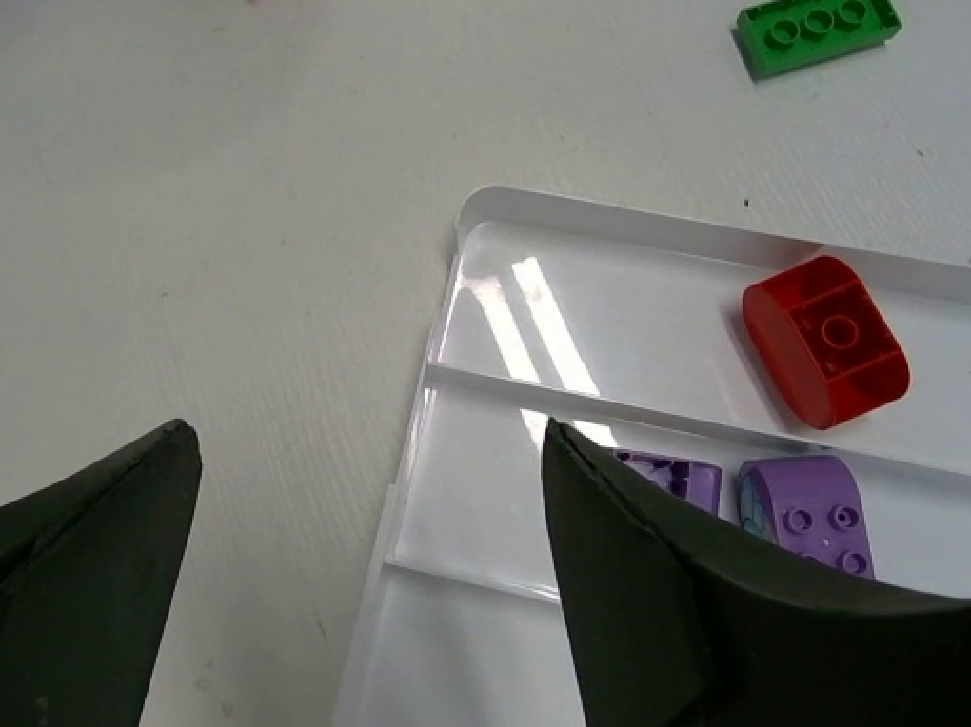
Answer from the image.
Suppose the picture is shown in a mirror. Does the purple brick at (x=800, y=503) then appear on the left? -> yes
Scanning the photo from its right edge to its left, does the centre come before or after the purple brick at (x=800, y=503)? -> after
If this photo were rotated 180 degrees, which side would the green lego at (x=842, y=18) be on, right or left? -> left
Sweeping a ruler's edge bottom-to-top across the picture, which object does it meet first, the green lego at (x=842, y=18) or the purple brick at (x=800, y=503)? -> the purple brick
